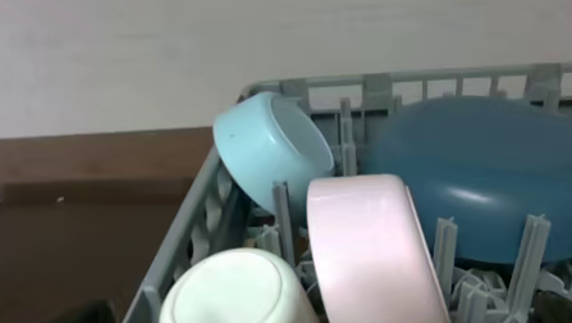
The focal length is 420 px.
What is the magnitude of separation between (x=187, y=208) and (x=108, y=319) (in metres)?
0.178

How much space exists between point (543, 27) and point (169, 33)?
49.8 centimetres

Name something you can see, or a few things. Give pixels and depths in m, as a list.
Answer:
- light-blue bowl [275, 149]: 0.323 m
- cup [236, 322]: 0.153 m
- white bowl [378, 276]: 0.175 m
- dark-blue dish [488, 181]: 0.265 m

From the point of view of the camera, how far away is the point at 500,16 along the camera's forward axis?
52.7 cm

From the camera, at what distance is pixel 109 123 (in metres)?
0.656

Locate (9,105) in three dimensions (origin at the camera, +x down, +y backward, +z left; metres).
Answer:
(-0.083, -0.655, 0.414)

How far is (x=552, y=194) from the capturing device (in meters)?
0.252

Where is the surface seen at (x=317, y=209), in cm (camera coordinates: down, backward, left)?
(2.3, -19.7, -1.5)

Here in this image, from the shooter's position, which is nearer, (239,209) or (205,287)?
(205,287)

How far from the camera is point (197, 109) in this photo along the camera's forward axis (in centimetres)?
63.1

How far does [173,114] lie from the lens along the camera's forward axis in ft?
2.095

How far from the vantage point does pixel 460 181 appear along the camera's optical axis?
0.887 feet

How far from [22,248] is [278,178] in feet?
0.913

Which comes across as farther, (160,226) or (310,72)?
(310,72)

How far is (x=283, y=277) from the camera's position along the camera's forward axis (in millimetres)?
168

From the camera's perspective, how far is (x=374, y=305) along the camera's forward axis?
0.174 m

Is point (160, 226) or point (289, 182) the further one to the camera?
point (160, 226)

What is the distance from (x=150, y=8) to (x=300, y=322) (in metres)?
0.520
